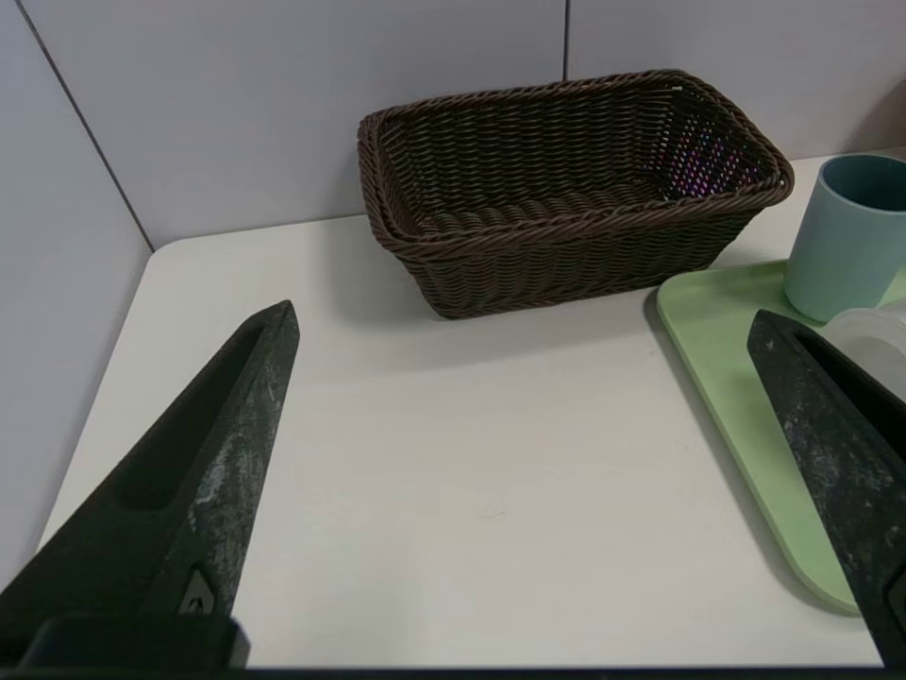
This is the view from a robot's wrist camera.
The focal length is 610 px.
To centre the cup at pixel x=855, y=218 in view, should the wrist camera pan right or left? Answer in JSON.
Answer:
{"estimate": "right"}
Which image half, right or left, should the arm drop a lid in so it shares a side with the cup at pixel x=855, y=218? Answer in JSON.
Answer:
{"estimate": "right"}
